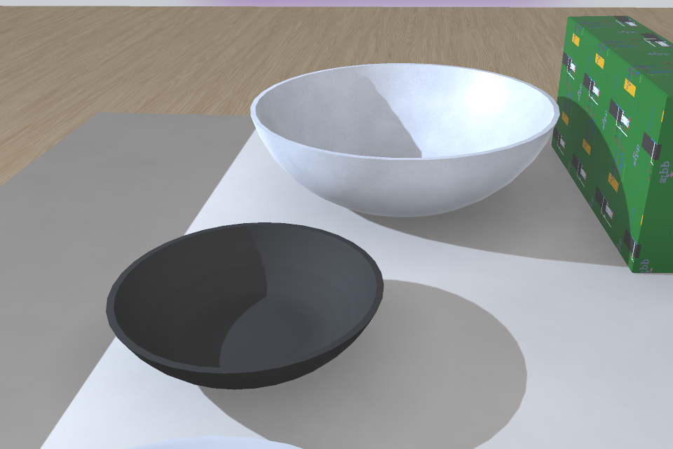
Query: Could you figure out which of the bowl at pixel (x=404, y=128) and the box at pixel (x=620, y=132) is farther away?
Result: The bowl
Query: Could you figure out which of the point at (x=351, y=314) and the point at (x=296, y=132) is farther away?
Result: The point at (x=296, y=132)
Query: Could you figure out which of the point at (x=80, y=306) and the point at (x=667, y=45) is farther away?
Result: The point at (x=667, y=45)
